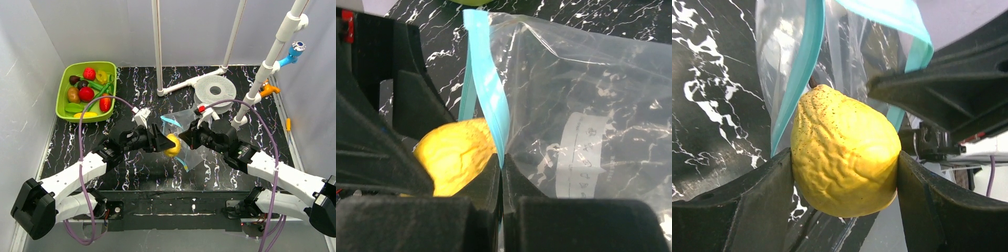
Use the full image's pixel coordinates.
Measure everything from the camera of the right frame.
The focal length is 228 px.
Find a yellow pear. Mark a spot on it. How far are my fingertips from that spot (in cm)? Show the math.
Where the fingertips would meet: at (845, 155), depth ≈ 14.9 cm
Yellow pear: at (844, 151), depth ≈ 11.5 cm
Ahead = object depth - fingertip depth = 11.5 - 14.9 = -3.4 cm
Right of the fingertips ≈ 0.0 cm
Down from the fingertips ≈ -0.6 cm
Straight-line distance = √(ahead² + right² + down²) = √((-3.4)² + 0.0² + (-0.6)²) = 3.5 cm
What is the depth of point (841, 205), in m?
0.12
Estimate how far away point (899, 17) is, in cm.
11.4
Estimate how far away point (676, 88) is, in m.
0.22
